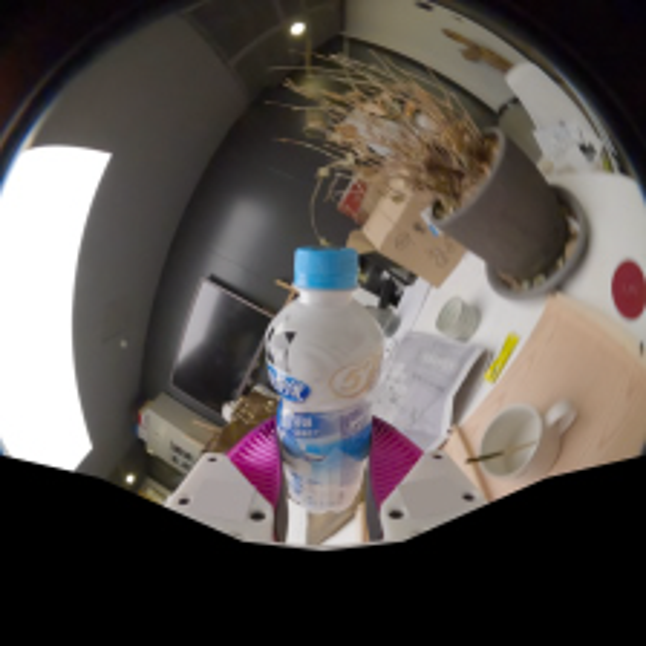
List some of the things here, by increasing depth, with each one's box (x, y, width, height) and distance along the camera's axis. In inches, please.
yellow marker: [485, 335, 34, 49], 13.2 in
clear glass cup: [435, 297, 44, 43], 17.5 in
cardboard box: [363, 185, 101, 103], 24.2 in
cardboard box: [138, 392, 84, 81], 100.1 in
black flat screen: [170, 280, 101, 132], 101.4 in

